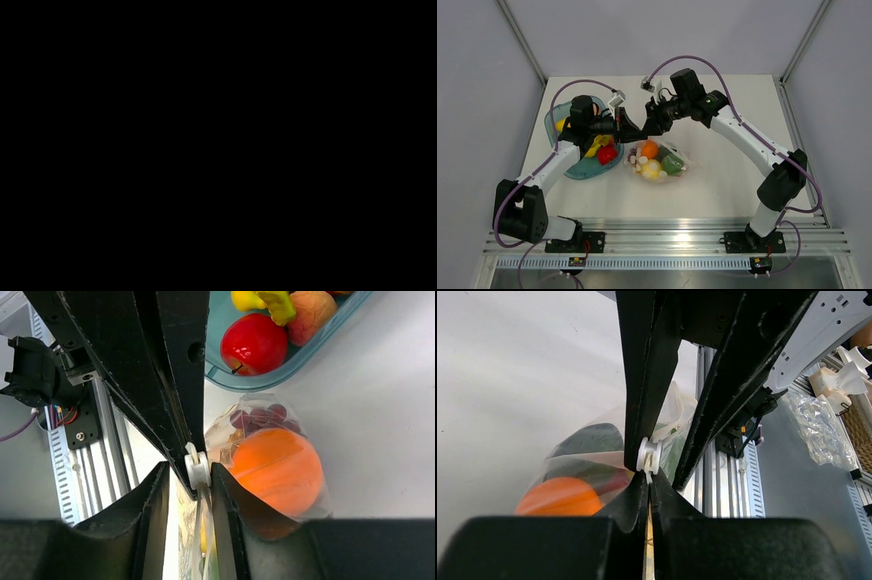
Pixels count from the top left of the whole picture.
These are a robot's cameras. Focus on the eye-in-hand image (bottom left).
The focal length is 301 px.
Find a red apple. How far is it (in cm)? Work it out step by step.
Location: (252, 343)
Edges: (221, 355), (285, 334)
Apparent size = √((285 − 221)² + (355 − 334)²) = 67 px
Actual size ≈ 7.9 cm
Depth = focal length × actual size ÷ apparent size = 301 × 7.9 ÷ 67 = 35.5 cm
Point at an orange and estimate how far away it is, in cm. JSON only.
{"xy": [278, 471], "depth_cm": 24.0}
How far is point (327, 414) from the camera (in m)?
0.37
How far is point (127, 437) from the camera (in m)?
0.48
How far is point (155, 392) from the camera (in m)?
0.12
